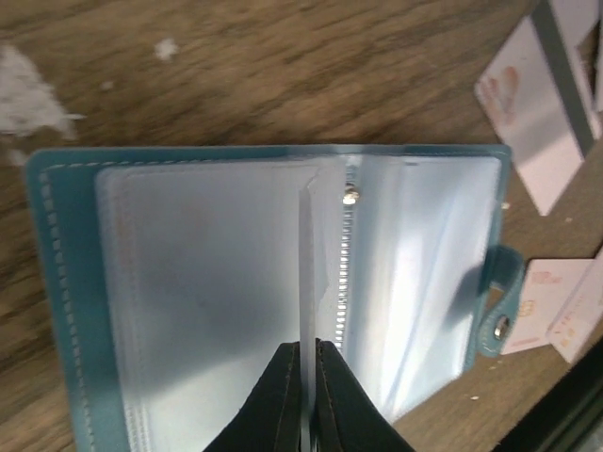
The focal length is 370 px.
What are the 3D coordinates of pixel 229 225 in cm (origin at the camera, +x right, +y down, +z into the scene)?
(-2.0, -0.1, 9.5)

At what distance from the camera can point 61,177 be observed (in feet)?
0.254

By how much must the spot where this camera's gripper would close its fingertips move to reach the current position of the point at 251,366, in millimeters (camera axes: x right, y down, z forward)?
(-16, 5, 12)

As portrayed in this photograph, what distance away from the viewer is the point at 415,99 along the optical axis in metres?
0.122

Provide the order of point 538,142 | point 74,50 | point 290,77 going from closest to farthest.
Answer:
point 74,50 < point 290,77 < point 538,142

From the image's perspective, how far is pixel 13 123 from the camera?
74 millimetres

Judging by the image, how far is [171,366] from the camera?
0.322ft

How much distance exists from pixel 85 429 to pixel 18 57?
3.52 inches

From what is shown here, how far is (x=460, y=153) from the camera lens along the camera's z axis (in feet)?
0.423

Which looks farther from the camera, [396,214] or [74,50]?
[396,214]

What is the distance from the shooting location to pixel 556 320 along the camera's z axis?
21.6cm

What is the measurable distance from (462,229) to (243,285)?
0.082m

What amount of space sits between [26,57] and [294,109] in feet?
0.198

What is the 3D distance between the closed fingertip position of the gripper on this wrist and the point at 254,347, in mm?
19

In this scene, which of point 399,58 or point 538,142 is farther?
point 538,142

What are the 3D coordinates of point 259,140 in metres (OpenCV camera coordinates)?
(-0.012, -0.024, 0.100)

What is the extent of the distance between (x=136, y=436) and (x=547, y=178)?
0.193 metres

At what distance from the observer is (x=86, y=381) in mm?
91

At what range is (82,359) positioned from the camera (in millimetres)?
89

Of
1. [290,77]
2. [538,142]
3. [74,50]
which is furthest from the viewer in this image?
[538,142]

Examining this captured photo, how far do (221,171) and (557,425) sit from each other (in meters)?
0.304

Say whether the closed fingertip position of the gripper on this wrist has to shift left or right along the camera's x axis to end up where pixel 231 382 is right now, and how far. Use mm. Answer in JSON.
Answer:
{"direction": "left", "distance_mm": 22}

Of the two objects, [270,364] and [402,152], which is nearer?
[270,364]

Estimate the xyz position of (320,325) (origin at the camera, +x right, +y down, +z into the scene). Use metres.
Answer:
(0.005, 0.031, 0.118)

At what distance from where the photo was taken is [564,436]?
27.2cm

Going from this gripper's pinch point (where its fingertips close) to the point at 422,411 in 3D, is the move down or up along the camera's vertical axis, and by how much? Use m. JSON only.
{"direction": "down", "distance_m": 0.053}
